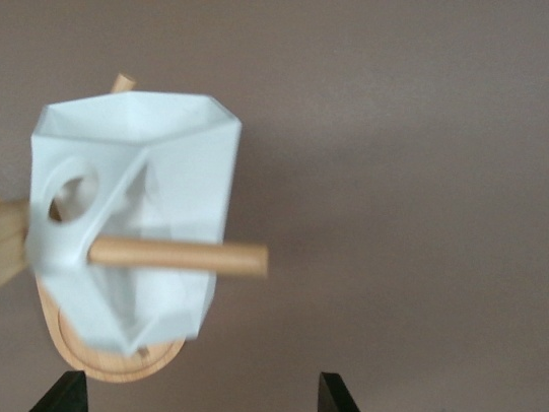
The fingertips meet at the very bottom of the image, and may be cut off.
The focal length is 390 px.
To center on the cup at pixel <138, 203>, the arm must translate left.
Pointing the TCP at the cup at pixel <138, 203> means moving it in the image up.
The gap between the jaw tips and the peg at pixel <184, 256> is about 7.5 cm.
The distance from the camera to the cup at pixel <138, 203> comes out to 13.2 cm.
